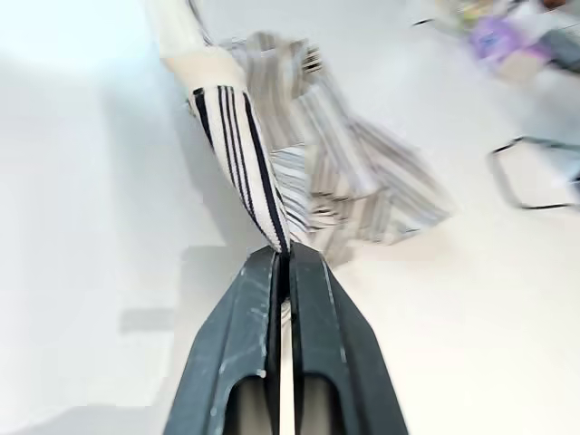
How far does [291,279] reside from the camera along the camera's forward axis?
7.4cm

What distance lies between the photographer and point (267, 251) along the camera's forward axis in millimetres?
86

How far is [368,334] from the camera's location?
2.43 inches

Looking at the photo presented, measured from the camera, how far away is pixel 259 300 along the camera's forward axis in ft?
0.221

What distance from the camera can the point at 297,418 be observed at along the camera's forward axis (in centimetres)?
5.8

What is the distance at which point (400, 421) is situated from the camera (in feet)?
0.169

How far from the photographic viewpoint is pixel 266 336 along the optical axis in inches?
2.37
